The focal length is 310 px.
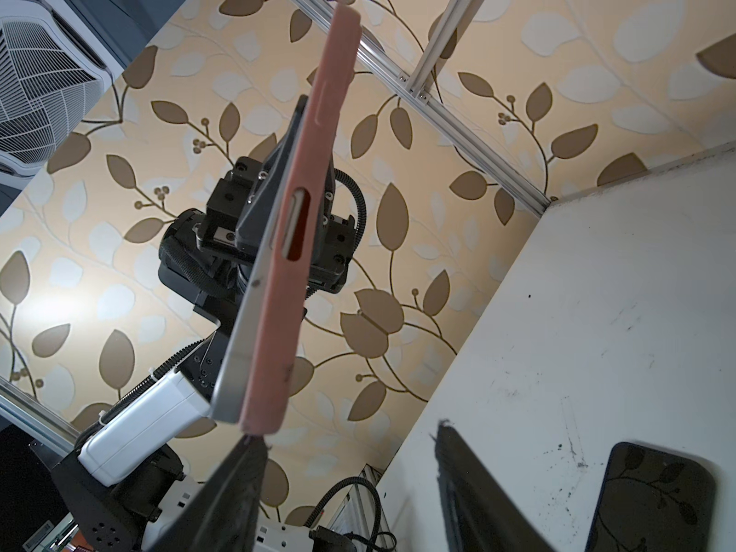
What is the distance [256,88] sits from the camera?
0.701 m

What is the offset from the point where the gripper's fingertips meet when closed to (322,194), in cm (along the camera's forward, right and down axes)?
(1.3, -0.9, -7.5)

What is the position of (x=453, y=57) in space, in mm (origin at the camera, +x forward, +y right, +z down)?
(626, 170, -414)

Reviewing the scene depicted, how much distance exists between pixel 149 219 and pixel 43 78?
1.743 meters

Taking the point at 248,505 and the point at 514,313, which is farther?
the point at 514,313

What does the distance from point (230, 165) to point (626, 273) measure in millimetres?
751

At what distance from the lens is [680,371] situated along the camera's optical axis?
33.4 cm

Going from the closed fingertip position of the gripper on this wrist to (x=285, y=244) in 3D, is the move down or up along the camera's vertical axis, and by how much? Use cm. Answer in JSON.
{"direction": "up", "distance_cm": 5.7}

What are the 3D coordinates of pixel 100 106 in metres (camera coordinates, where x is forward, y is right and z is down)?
(0.630, -0.585, -0.346)

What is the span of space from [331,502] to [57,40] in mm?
2353

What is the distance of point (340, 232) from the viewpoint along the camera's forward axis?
24.8cm

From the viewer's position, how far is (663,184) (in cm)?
50.4

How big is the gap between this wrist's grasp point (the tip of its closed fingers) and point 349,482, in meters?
0.511

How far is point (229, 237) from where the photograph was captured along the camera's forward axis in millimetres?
216

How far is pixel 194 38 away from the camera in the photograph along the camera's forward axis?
67.3 centimetres

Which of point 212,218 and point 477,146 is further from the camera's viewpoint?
point 477,146

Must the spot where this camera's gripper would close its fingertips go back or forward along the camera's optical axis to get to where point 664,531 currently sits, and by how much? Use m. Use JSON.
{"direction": "forward", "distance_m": 0.173}

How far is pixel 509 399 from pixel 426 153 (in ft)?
1.799

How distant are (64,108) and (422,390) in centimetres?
242.5

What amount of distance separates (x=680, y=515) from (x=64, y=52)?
2611 millimetres

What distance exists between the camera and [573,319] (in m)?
0.488

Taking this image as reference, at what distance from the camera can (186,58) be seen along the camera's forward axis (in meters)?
0.669

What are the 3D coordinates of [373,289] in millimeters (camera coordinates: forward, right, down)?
(744, 11, 29)

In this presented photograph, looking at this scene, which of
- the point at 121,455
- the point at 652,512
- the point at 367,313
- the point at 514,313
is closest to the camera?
the point at 652,512

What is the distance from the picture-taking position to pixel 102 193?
630 millimetres

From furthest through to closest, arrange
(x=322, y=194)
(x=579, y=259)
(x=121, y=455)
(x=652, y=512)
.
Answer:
(x=579, y=259), (x=121, y=455), (x=652, y=512), (x=322, y=194)

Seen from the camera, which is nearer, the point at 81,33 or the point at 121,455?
the point at 121,455
